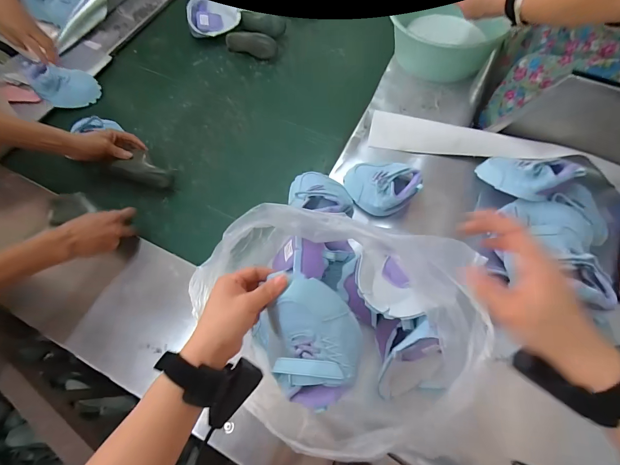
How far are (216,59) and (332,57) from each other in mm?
342

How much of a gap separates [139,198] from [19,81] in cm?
56.4

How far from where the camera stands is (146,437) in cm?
27.7

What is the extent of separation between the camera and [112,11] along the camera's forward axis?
1.005 m

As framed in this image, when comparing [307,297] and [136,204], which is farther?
[136,204]

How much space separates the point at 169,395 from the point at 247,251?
0.909ft

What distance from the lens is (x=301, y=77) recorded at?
90.6cm

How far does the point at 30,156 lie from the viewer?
0.826 metres

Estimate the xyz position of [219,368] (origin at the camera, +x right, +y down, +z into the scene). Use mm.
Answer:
(-93, 140, 324)

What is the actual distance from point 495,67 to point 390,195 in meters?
0.634

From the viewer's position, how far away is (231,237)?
47.1cm

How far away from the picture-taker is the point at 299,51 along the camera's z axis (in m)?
0.939

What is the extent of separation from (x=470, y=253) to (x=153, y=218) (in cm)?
64.5

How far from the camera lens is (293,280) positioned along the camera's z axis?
1.180ft

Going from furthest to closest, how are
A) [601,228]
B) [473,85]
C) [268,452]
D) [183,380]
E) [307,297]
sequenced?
[473,85] > [601,228] > [268,452] > [307,297] > [183,380]

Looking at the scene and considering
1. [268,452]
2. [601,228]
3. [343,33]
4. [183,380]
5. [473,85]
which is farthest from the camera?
[343,33]

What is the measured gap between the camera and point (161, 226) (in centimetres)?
71.3

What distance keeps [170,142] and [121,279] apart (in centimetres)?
37.7

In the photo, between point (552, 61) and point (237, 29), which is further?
point (237, 29)

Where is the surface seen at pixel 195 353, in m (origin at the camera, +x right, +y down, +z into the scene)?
(-0.110, 0.117, 0.304)

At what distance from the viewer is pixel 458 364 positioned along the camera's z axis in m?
0.388

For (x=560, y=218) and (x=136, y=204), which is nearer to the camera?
(x=560, y=218)

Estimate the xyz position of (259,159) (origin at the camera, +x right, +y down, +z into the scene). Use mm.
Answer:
(-129, -186, 817)
